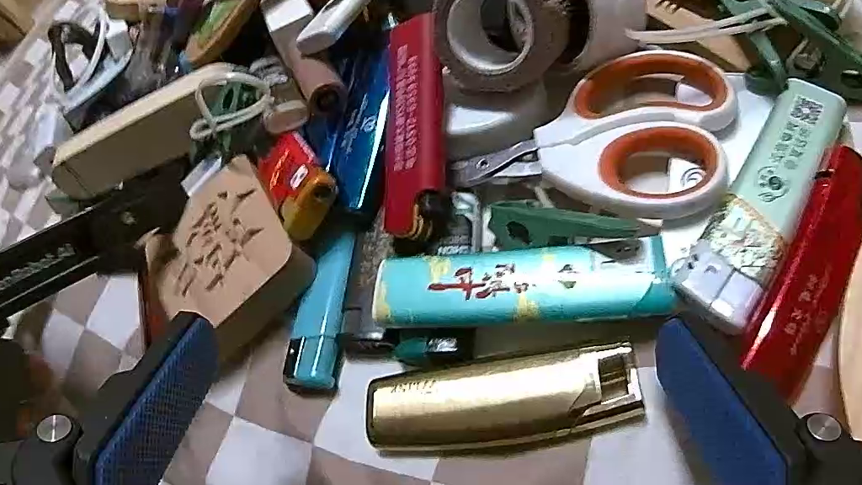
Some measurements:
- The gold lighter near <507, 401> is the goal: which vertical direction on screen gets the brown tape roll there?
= down
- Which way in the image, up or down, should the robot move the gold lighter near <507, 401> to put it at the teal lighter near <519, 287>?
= up
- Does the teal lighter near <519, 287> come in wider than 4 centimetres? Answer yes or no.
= no
